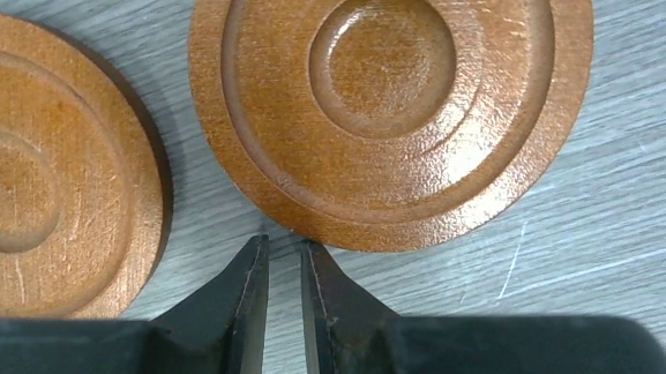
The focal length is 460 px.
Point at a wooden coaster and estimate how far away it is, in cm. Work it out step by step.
Location: (390, 60)
Endpoints: (192, 80), (586, 80)
Span in the image = 586 - 192 = 394 px
Actual span ≈ 10.9 cm
Distance = focal length × actual span / span in the image = 460 × 10.9 / 394 = 12.7 cm
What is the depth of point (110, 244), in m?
0.144
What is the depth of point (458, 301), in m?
0.152
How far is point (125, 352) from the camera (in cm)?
3.6
